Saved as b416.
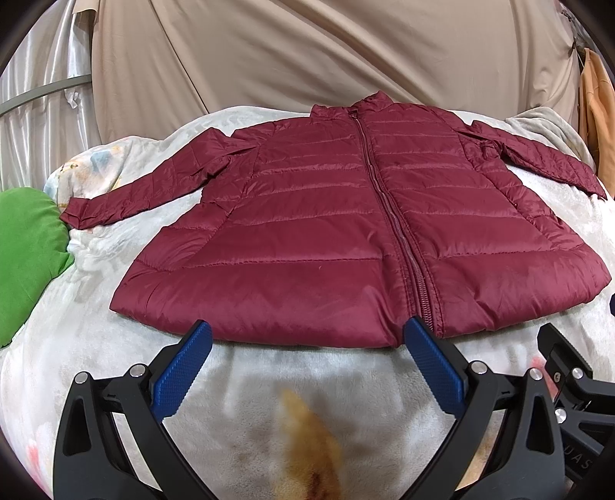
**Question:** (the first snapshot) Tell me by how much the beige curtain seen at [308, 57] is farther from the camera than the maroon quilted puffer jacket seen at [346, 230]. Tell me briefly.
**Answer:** by 24.8cm

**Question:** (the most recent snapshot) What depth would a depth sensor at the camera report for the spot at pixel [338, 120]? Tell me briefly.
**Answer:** It's roughly 47.6cm from the lens.

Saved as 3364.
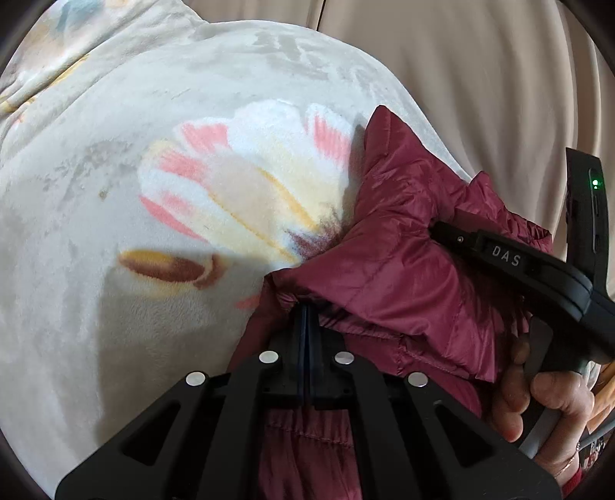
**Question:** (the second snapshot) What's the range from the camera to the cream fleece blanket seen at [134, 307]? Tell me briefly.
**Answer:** Depth: 8.5cm.

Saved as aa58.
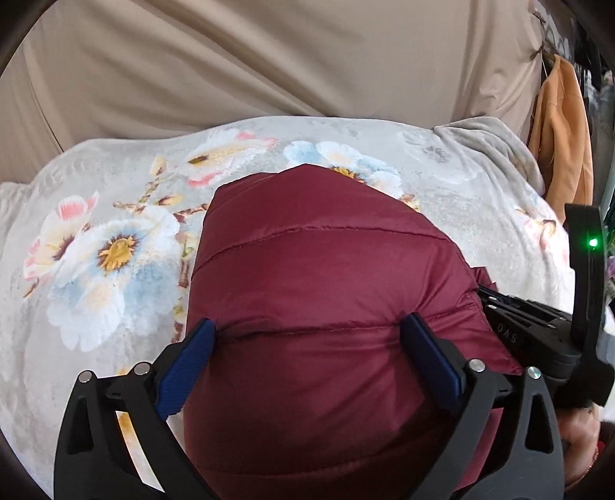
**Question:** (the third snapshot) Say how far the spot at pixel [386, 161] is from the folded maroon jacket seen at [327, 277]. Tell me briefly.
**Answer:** Around 32.4cm, point to point.

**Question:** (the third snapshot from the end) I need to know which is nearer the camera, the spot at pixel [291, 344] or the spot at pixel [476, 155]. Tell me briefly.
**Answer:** The spot at pixel [291, 344], it seems.

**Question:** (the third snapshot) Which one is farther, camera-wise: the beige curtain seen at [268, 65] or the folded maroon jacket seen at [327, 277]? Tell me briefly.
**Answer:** The beige curtain is farther.

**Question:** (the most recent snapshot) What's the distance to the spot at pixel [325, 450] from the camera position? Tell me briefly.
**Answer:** The camera is 6.4cm from the spot at pixel [325, 450].

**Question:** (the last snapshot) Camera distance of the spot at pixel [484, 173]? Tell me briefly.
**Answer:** Depth: 37.3cm.

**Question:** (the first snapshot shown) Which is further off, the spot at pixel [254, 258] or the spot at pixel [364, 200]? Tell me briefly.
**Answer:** The spot at pixel [364, 200] lies farther out.

